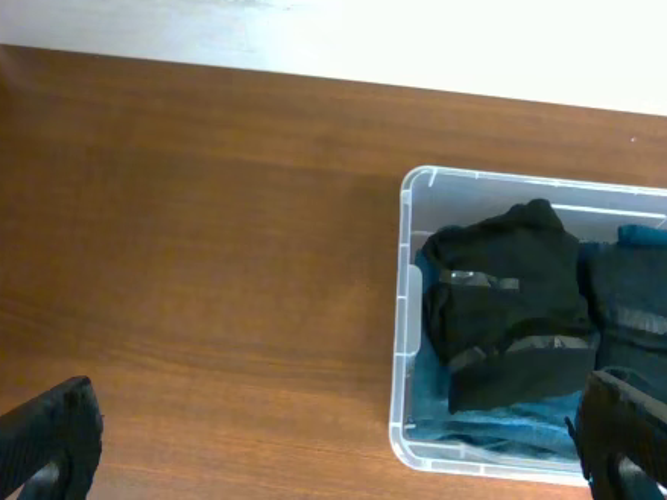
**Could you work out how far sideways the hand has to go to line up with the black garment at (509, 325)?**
About 14.9 centimeters right.

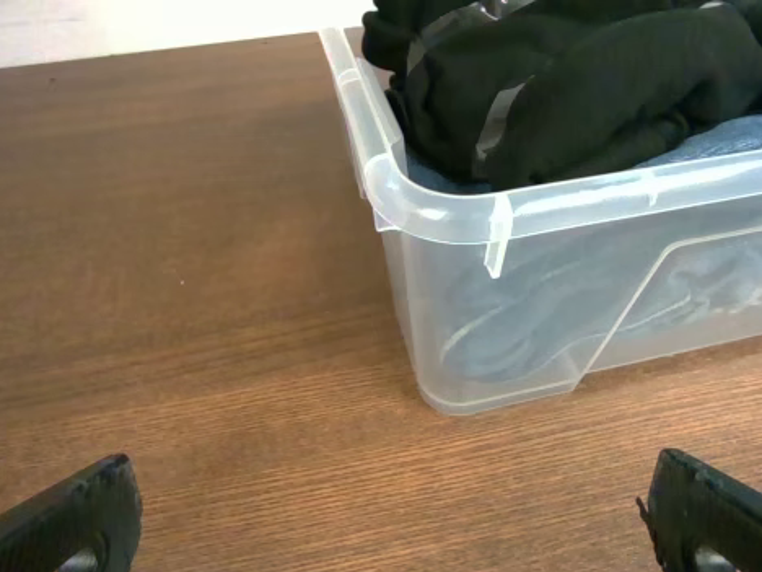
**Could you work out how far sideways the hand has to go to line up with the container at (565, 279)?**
About 5.6 centimeters right.

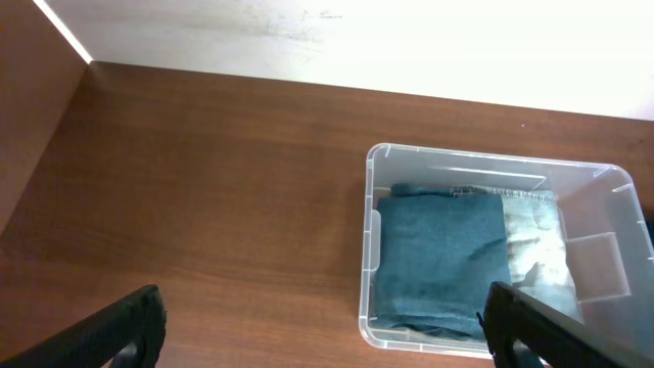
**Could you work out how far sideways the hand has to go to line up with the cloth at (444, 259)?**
About 16.5 centimeters right.

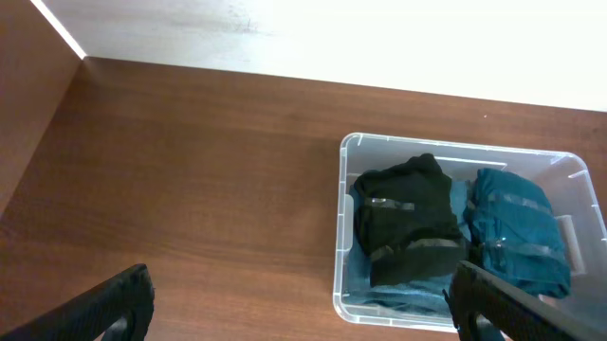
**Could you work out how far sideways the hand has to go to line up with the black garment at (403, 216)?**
About 14.5 centimeters right.

